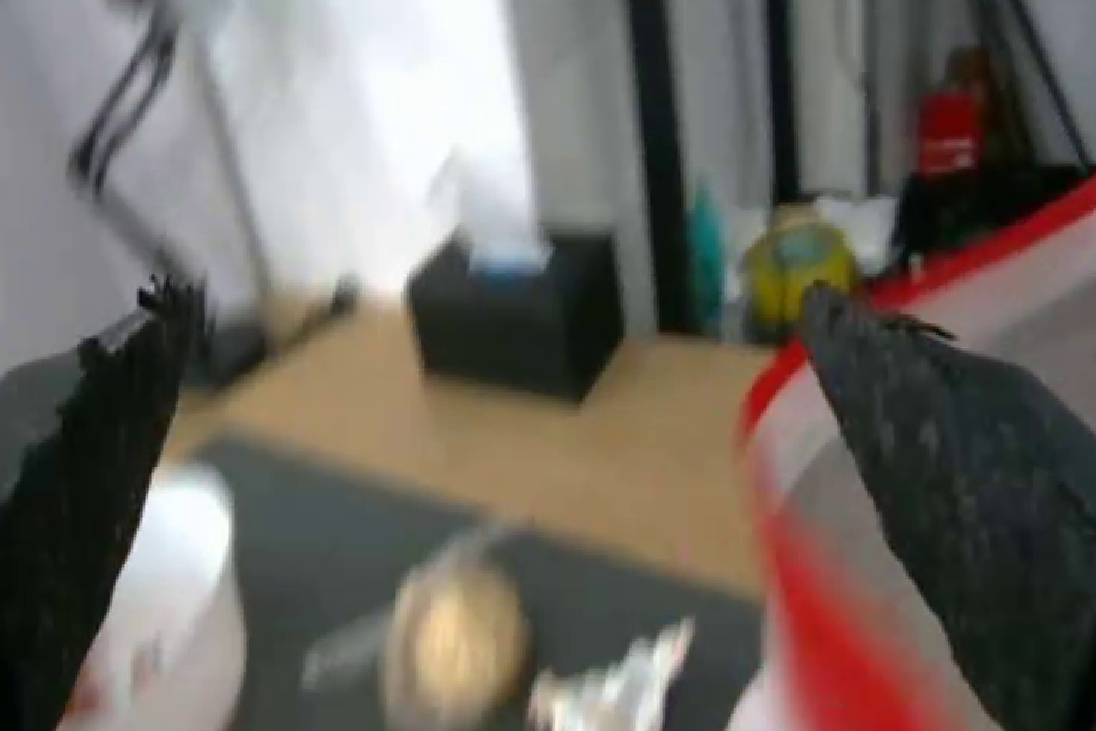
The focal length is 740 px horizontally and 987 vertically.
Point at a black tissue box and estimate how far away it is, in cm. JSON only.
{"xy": [541, 335], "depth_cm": 72.7}
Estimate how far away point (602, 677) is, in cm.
50.1
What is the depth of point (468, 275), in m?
0.800
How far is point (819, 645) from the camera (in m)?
0.151
